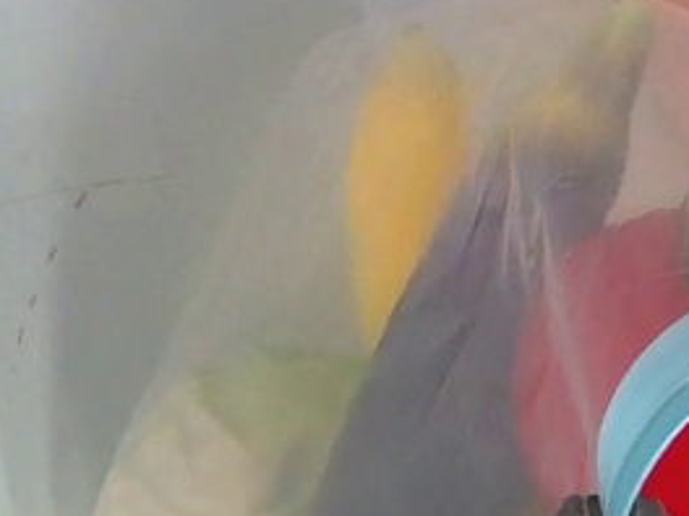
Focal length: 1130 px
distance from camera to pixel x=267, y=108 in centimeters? 40.0cm.
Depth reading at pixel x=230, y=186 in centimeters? 39.4cm.
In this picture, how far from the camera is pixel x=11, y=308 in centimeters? 38.1cm.
